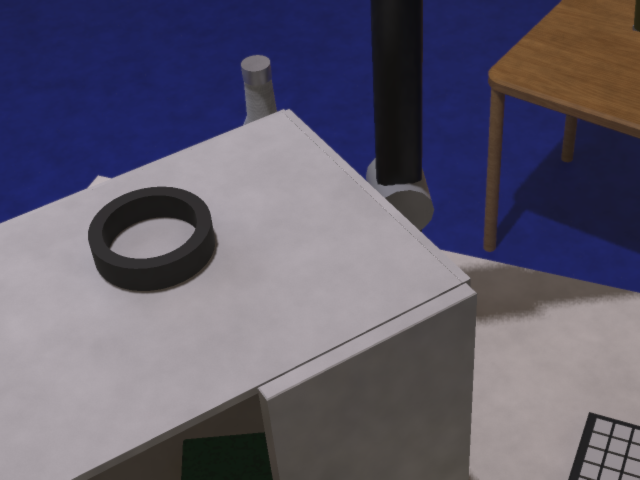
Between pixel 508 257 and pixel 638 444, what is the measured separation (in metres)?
1.30

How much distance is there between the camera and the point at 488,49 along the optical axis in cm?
295.6

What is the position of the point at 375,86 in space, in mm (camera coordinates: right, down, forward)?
(53, -148, 1008)

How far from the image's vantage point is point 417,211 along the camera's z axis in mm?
1084

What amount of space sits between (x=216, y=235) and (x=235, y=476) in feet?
0.92

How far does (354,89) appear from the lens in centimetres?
285.4

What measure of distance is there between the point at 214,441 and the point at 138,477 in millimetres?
86

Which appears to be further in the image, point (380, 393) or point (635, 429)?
point (635, 429)

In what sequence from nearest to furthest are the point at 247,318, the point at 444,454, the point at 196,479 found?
the point at 247,318 < the point at 444,454 < the point at 196,479

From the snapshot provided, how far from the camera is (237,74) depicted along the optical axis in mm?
2949

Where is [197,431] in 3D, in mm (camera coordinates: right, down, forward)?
(-128, 200, 1090)

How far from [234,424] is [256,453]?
0.07 m

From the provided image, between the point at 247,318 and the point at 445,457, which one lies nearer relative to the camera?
the point at 247,318

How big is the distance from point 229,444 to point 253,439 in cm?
2.4

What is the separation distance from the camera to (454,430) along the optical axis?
88.6 cm

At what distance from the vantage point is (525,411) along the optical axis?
1.09 m

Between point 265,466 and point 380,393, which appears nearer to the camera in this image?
point 380,393

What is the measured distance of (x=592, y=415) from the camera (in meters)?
1.06

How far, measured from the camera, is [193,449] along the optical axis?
1041mm

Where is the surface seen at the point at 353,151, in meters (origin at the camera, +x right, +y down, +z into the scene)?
(0.085, -0.224, 2.649)

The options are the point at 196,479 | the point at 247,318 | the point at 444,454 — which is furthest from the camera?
the point at 196,479

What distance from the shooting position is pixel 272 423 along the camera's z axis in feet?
2.44

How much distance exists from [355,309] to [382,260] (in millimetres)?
57
